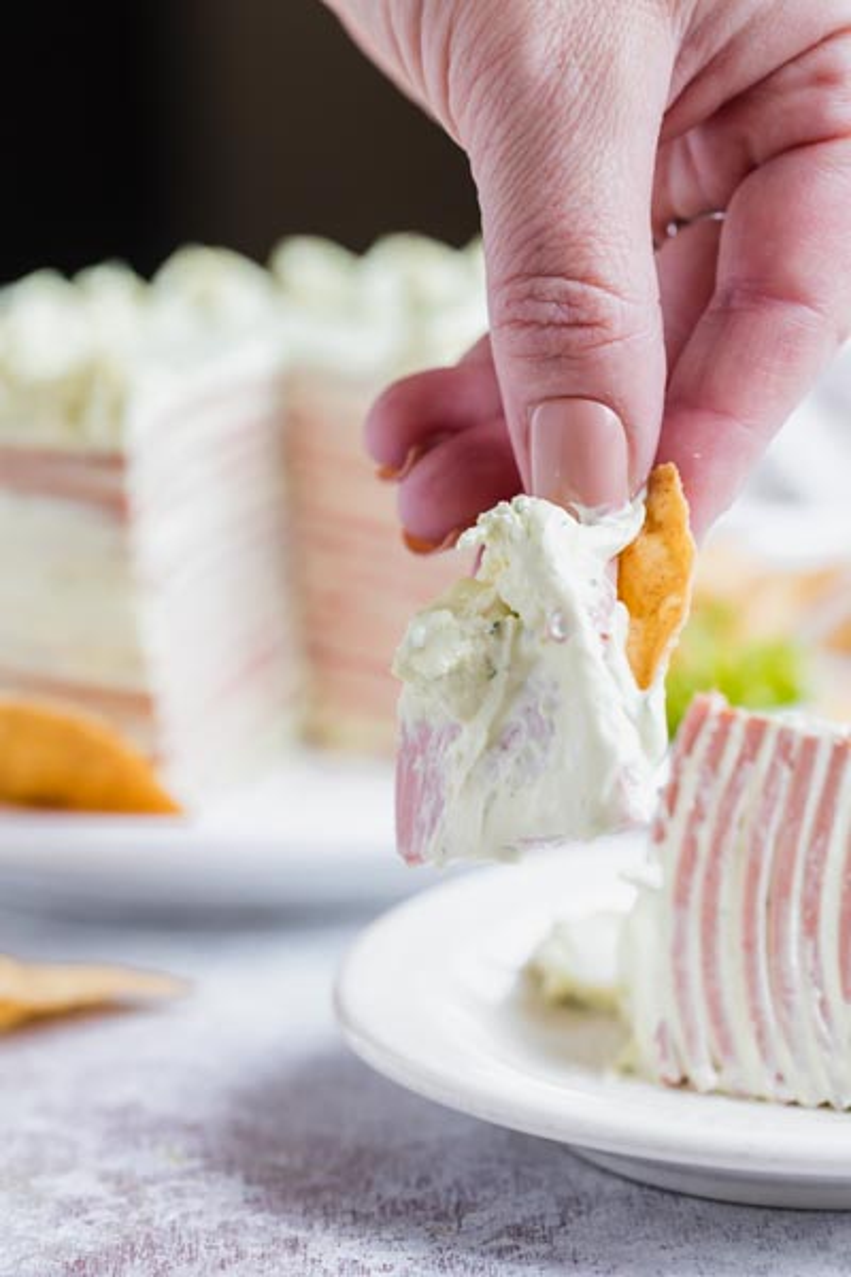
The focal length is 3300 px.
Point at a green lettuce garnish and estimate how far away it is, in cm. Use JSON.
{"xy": [732, 665], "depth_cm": 54.7}
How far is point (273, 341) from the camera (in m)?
0.61
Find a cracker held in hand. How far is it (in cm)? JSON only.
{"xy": [658, 575], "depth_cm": 34.2}
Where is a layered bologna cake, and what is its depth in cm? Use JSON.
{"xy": [337, 467], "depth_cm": 61.0}
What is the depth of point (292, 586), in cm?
62.3
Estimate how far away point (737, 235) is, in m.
0.37
